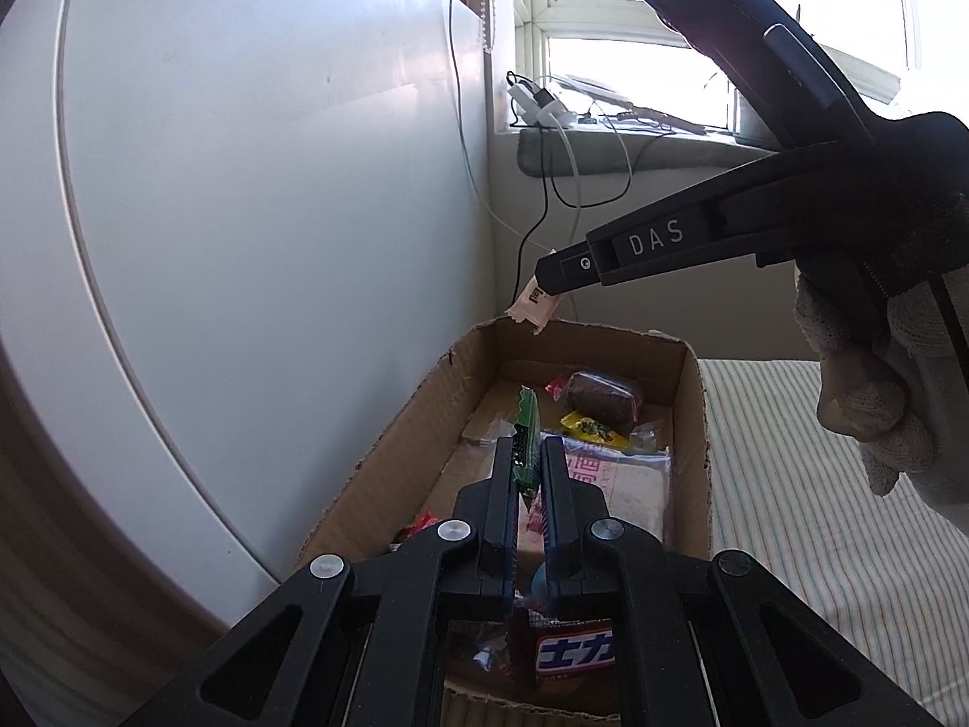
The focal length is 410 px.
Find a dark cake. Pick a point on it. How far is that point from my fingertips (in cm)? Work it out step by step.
Where the fingertips would meet: pixel (528, 450), depth ~ 13.1 cm
Dark cake: pixel (601, 397), depth ~ 28.5 cm
Ahead = object depth - fingertip depth = 28.5 - 13.1 = 15.4 cm
Right of the fingertips ~ 5.1 cm
Down from the fingertips ~ 0.4 cm
Straight-line distance = sqrt(ahead**2 + right**2 + down**2) = sqrt(15.4**2 + 5.1**2 + 0.4**2) = 16.2 cm
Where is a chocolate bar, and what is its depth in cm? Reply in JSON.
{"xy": [578, 652], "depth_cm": 13.1}
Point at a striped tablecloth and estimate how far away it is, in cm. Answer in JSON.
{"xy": [806, 501], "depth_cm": 22.7}
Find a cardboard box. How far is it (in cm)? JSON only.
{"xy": [695, 427], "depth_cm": 23.7}
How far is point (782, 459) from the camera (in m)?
0.263
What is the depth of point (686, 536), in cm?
18.4
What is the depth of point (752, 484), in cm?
24.8
